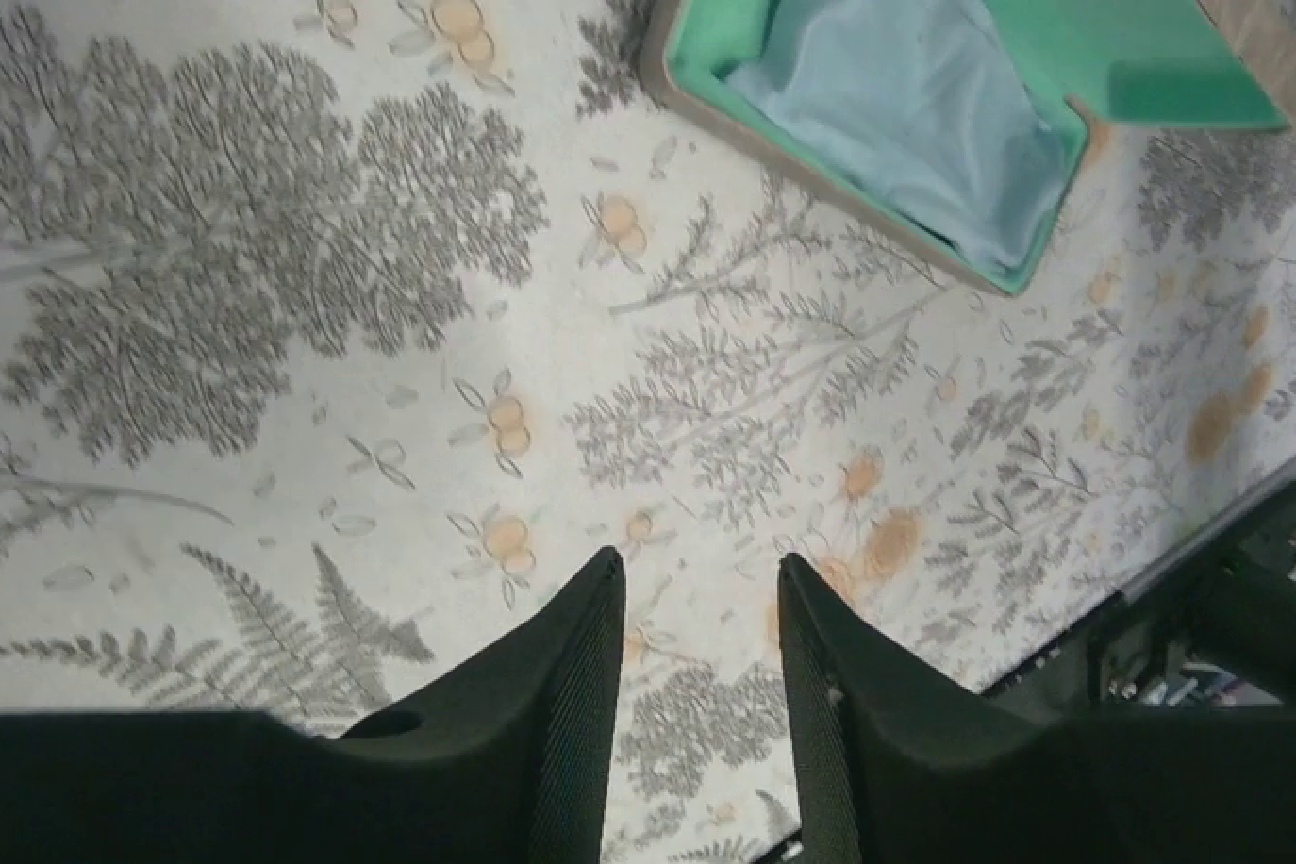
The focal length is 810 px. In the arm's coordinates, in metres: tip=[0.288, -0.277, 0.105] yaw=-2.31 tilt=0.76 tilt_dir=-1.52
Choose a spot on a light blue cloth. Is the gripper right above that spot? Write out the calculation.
Light blue cloth: pixel (880, 76)
Going straight down, the gripper lands at: (517, 427)
Error right in the picture: about 0.108 m
Error up in the picture: about 0.091 m
Picture right, in the arm's axes = (cos(yaw), sin(yaw)) = (cos(-2.31), sin(-2.31)) = (-0.674, -0.739)
Picture up, in the arm's axes = (-sin(yaw), cos(yaw)) = (0.739, -0.674)
Move = error right * picture right + error up * picture up = 0.108 * (-0.674, -0.739) + 0.091 * (0.739, -0.674) = (-0.006, -0.141) m
Target = tip + move = (0.288, -0.277) + (-0.006, -0.141) = (0.282, -0.418) m
Distance to move = sqrt((-0.006)^2 + (-0.141)^2) = 0.141 m
Lined up (within 0.02 m)? 0.141 >= 0.02, so no
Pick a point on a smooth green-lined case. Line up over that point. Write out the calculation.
Smooth green-lined case: pixel (1191, 65)
Going straight down, the gripper lands at: (517, 427)
Error right in the picture: about 0.170 m
Error up in the picture: about 0.094 m
Picture right, in the arm's axes = (cos(yaw), sin(yaw)) = (cos(-2.31), sin(-2.31)) = (-0.674, -0.739)
Picture up, in the arm's axes = (-sin(yaw), cos(yaw)) = (0.739, -0.674)
Move = error right * picture right + error up * picture up = 0.170 * (-0.674, -0.739) + 0.094 * (0.739, -0.674) = (-0.045, -0.189) m
Target = tip + move = (0.288, -0.277) + (-0.045, -0.189) = (0.243, -0.466) m
Distance to move = sqrt((-0.045)^2 + (-0.189)^2) = 0.194 m
Lined up already (within 0.02 m)? 0.194 >= 0.02, so no
